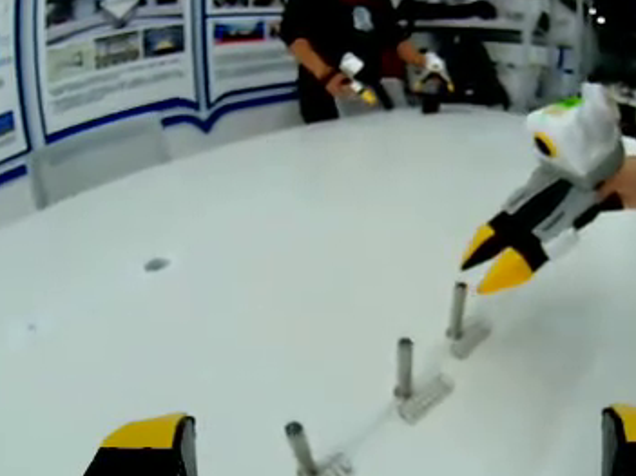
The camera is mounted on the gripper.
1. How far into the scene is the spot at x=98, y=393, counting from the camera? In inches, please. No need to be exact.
12 in
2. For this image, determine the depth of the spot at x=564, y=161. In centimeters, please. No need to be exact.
26 cm
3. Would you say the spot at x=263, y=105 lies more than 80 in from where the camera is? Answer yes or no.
yes
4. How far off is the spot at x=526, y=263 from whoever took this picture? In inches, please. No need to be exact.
11 in
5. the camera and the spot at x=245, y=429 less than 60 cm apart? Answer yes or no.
yes
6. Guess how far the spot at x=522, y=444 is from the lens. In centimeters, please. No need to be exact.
22 cm
